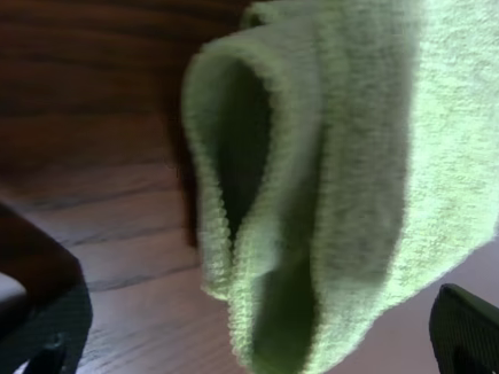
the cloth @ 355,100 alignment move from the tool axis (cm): right by 2, up by 5
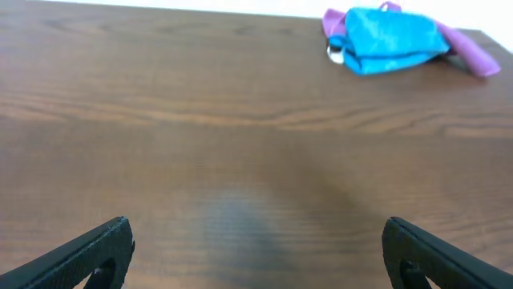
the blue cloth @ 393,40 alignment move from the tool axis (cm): right by 22, up by 5
